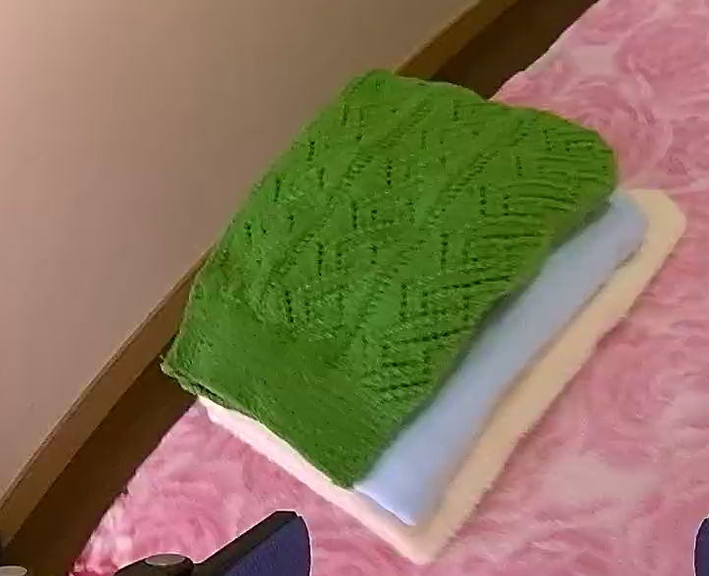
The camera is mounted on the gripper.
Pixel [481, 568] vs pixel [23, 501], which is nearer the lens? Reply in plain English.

When pixel [481, 568] and pixel [23, 501] are compared by distance to the camera, the closer is pixel [481, 568].

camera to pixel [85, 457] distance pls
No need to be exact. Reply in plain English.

The estimated depth of pixel [85, 457] from the camera is 1.4 meters.

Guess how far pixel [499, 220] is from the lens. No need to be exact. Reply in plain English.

The camera sees pixel [499, 220] at a depth of 0.4 meters.

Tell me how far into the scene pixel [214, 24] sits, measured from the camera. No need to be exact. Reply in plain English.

The camera is separated from pixel [214, 24] by 1.3 meters.

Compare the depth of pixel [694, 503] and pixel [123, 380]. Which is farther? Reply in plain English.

Measured from the camera, the farther of pixel [694, 503] and pixel [123, 380] is pixel [123, 380].

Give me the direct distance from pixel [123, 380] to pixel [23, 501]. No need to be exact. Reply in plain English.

The 3D distance between pixel [123, 380] and pixel [23, 501] comes to 0.3 meters.

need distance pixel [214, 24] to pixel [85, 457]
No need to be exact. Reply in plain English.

From pixel [214, 24] to pixel [85, 457] it is 0.9 meters.

